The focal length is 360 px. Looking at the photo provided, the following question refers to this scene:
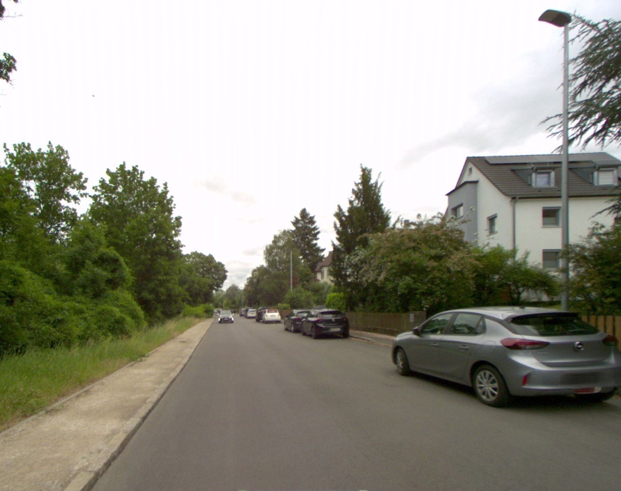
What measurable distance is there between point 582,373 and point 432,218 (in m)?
13.4

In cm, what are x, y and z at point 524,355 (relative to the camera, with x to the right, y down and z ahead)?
(276, 148, 520)

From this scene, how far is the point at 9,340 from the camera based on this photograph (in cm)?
788

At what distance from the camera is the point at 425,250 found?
16065mm

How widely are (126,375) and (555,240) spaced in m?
27.7

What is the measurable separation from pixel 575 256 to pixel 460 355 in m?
5.01

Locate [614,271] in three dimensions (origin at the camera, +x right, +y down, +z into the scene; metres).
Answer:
(5.90, 0.63, 8.48)

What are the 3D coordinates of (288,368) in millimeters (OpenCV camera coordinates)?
(-613, 3254, 9301)

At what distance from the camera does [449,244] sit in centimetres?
1664

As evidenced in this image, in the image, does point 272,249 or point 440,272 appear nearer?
point 440,272

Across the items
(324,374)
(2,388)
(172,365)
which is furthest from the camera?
(172,365)

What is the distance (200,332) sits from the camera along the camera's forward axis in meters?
23.8

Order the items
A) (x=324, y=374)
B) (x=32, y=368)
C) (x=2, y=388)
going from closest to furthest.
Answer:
(x=2, y=388) → (x=32, y=368) → (x=324, y=374)

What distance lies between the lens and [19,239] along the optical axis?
16649mm

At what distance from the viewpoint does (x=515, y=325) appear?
562 cm

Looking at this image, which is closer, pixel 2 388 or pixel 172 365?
pixel 2 388

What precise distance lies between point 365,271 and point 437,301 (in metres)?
5.37

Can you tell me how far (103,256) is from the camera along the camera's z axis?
18211mm

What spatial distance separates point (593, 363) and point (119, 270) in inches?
764

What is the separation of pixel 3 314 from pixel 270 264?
203 feet

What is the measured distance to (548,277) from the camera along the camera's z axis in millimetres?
21977

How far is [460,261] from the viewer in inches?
580
